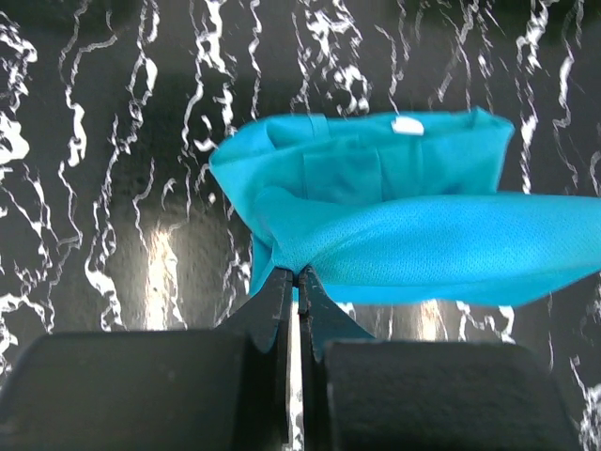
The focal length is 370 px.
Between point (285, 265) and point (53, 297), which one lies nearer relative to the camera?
point (285, 265)

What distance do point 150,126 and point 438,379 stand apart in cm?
34.1

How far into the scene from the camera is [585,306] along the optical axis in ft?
1.26

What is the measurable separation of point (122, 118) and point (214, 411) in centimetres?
34.3

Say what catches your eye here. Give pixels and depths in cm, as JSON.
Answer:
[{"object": "black marbled mat", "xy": [113, 141], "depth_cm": 31.8}, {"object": "teal t-shirt", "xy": [394, 235], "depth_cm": 15.8}]

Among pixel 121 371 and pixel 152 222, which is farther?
pixel 152 222

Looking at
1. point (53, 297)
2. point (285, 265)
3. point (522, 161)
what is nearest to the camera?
point (285, 265)

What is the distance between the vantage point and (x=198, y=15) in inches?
12.79

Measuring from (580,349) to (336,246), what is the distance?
15.16 inches

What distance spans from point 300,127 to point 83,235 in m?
0.21

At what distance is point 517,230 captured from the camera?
0.16 meters

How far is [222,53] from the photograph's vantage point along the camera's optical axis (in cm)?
32.8

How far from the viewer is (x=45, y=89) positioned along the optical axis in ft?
1.02

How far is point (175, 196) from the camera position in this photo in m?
0.33

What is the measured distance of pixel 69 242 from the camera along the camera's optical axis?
316 mm

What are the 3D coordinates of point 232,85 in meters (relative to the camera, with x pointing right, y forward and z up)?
(-0.063, 0.330, 0.130)

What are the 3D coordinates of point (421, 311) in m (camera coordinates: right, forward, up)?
(0.117, 0.360, -0.081)

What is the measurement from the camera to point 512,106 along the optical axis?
0.37 metres
